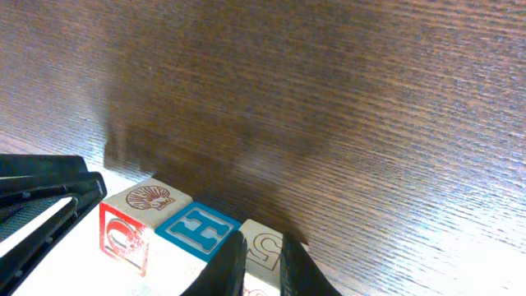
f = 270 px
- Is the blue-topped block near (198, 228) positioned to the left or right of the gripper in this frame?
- Left, I think.
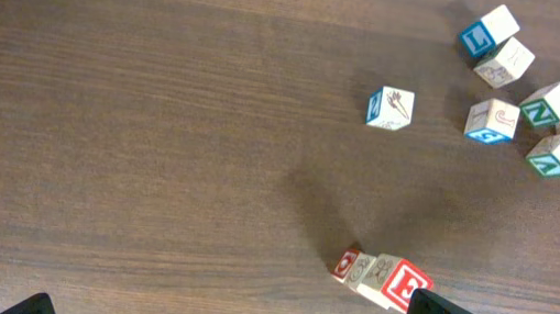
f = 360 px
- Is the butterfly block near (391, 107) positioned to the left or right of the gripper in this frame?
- Right, I think.
